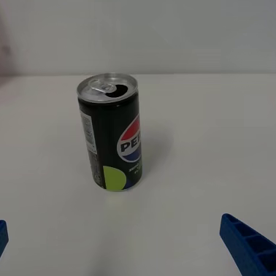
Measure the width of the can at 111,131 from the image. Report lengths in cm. 5.0cm
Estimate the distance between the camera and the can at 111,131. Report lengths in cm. 24.1cm
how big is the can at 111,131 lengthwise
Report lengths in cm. 11.3cm
